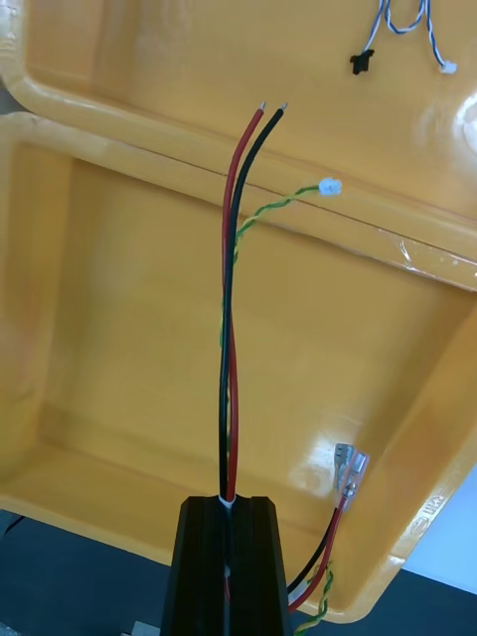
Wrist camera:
does pixel [112, 527] sit further than 400 mm away from the lens
no
Estimate the true distance between pixel [435, 263] and pixel [123, 143]. Report lengths in mm.
179
How far does pixel [123, 143] lie from the point of view of this shot? Report lengths in mm.
208
distance from pixel [291, 172] to pixel [194, 96]? Report lengths in mm.
100
Could you estimate how far pixel [350, 369] is from the camera? Report lengths in mm.
310
Estimate the camera's range to pixel [435, 263]. Report lengths in mm.
210
